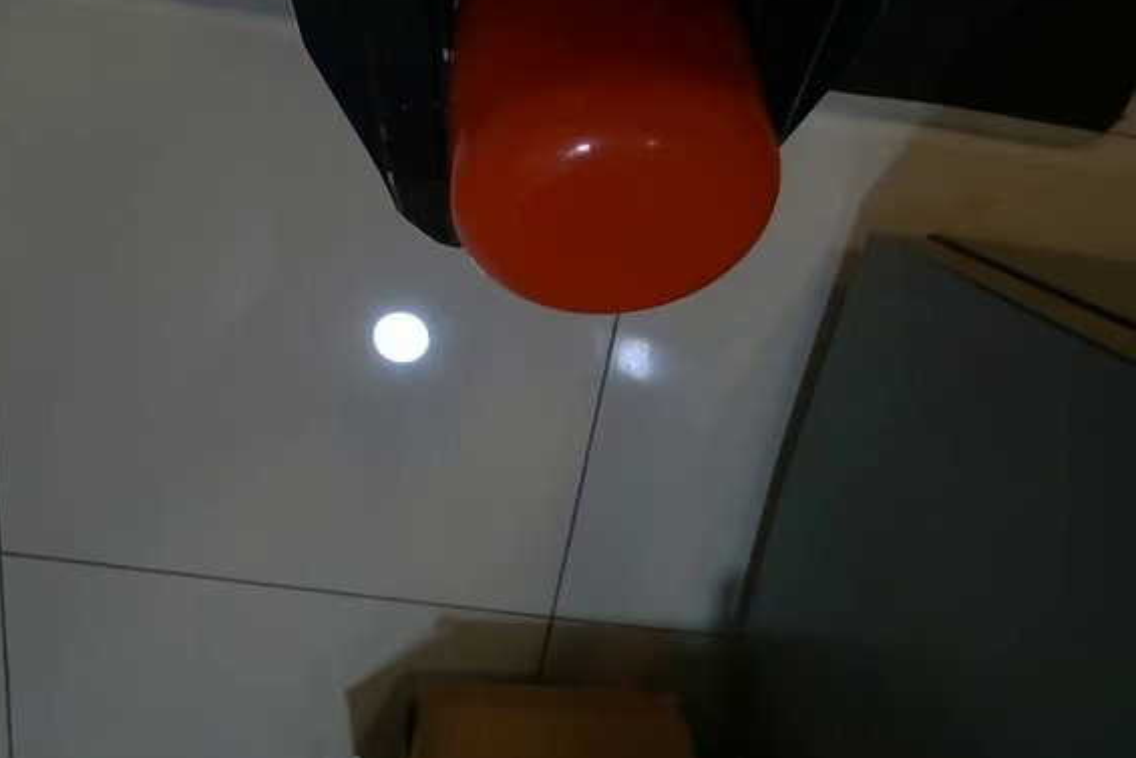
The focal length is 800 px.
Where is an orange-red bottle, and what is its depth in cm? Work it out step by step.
Pixel: (616, 105)
Opposite edges: (451, 102), (763, 102)
Apparent size = 763 − 451 = 312 px
True size ≈ 2.6 cm
Distance from the camera = focal length × true size ÷ apparent size = 800 × 2.6 ÷ 312 = 6.7 cm
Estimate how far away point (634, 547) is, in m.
0.83
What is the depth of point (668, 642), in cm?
86.8
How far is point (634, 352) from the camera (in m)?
0.72
